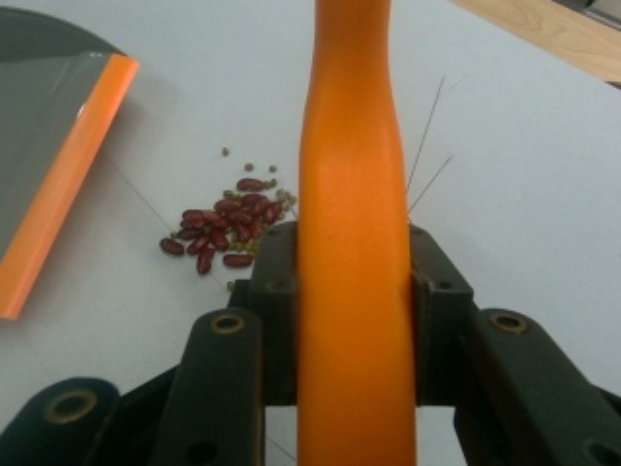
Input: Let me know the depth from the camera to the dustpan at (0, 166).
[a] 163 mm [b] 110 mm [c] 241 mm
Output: c
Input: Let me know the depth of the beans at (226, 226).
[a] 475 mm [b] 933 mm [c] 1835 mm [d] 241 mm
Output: d
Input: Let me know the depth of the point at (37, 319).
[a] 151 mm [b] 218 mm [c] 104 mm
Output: b
